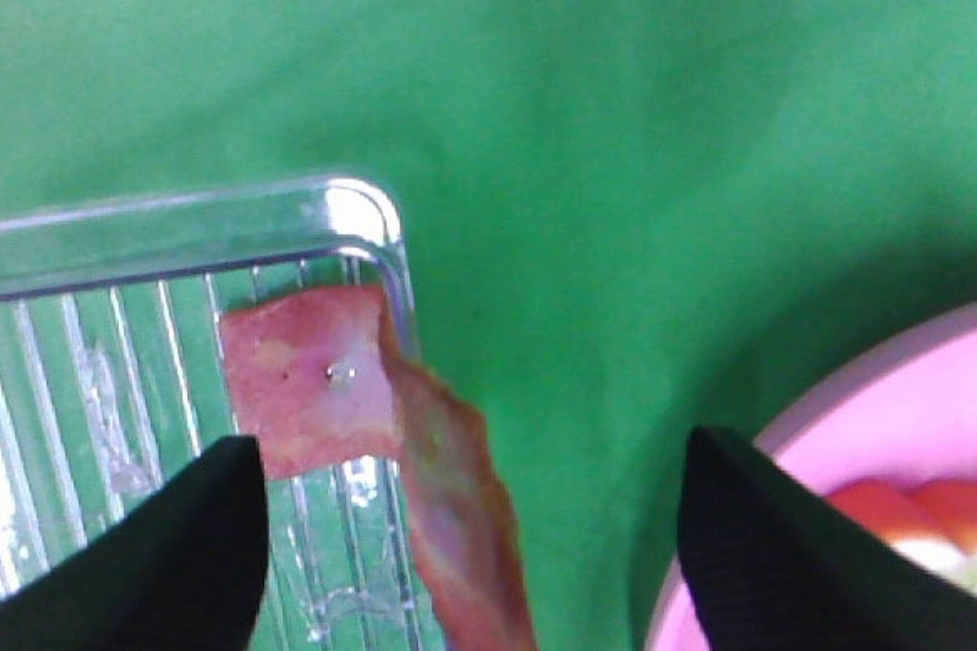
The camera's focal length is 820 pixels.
Is the plate at (914, 410) further left than the gripper is?
A. No
B. Yes
Answer: A
How far in front of the end effector tip, along its axis, is the plate at (914, 410)?
A. 10.8 cm
B. 5.9 cm
C. 3.2 cm
D. 19.8 cm
Answer: B
